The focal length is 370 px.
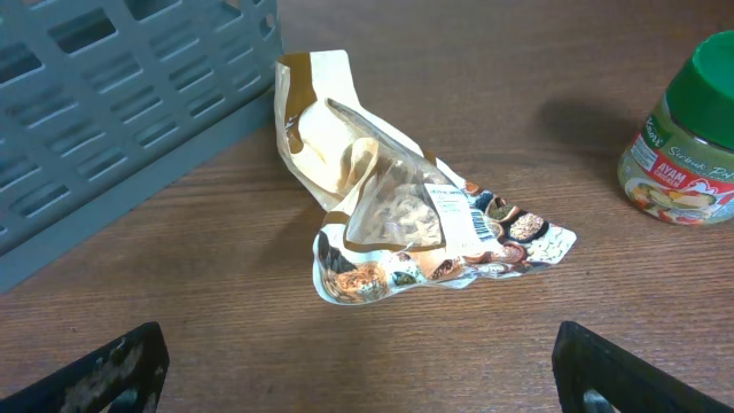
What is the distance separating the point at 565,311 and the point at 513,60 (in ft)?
0.745

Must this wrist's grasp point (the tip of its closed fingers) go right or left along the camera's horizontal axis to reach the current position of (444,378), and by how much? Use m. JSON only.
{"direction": "right", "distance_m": 0.040}

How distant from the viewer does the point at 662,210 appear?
8.40 inches

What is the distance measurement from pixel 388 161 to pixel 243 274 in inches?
4.42

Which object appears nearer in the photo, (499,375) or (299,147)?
(499,375)

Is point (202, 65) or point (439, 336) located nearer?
point (439, 336)

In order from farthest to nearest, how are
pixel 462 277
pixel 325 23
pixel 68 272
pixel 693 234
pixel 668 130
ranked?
1. pixel 325 23
2. pixel 68 272
3. pixel 693 234
4. pixel 668 130
5. pixel 462 277

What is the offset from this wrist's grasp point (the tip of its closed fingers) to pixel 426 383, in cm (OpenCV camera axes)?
(3.1, 5.3, 8.7)

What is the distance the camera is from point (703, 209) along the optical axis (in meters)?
0.201

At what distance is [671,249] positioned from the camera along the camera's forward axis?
0.209m

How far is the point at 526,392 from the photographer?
0.175 meters

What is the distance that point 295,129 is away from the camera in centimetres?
22.8

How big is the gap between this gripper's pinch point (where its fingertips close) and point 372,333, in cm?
10.9

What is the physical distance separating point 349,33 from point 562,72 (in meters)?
0.205

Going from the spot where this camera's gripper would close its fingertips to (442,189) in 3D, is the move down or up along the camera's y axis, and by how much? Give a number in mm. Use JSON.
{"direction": "up", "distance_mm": 43}

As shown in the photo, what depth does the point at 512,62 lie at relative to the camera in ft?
1.063

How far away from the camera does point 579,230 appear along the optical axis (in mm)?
222

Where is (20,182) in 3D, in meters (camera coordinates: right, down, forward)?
(-0.184, -0.012, 0.197)

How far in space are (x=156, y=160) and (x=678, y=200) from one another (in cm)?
31.9

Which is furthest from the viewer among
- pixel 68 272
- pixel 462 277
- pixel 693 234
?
pixel 68 272

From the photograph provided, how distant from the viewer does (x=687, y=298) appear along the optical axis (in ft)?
0.633

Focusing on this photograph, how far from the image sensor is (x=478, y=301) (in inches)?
7.99

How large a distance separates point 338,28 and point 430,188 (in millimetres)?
273

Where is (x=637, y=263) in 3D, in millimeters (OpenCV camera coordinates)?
(153, 32, 207)

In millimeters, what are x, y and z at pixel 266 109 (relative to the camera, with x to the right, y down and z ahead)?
(-78, -77, 298)

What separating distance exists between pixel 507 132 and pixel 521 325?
144 mm

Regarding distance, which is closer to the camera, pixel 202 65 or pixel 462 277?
pixel 462 277
